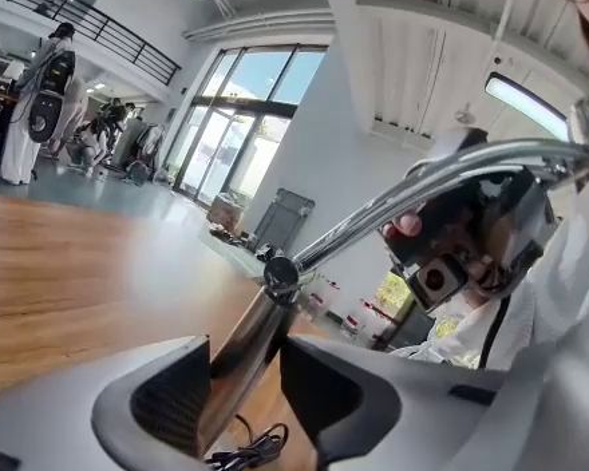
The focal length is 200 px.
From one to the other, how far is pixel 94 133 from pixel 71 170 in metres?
0.747

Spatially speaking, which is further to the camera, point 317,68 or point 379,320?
point 317,68

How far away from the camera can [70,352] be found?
5.38 inches

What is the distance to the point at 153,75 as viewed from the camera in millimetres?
4043

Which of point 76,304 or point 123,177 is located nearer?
point 76,304

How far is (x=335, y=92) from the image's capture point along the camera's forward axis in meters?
3.221

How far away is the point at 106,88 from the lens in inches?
148.34

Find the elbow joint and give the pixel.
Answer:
(279, 274)

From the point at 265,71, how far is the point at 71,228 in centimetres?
543.2

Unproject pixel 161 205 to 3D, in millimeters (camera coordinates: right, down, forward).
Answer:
(-2263, -543, 2963)

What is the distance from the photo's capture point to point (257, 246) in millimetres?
3299

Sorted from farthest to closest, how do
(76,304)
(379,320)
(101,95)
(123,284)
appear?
(101,95), (379,320), (123,284), (76,304)

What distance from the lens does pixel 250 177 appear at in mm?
4058

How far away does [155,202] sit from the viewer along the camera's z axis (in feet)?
9.617

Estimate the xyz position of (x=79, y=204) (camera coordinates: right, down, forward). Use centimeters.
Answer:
(-216.1, -34.9, 132.9)

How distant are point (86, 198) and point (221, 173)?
9.865 ft

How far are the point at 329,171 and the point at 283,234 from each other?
1238 millimetres

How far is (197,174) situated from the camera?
446.6 centimetres

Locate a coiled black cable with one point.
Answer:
(250, 446)
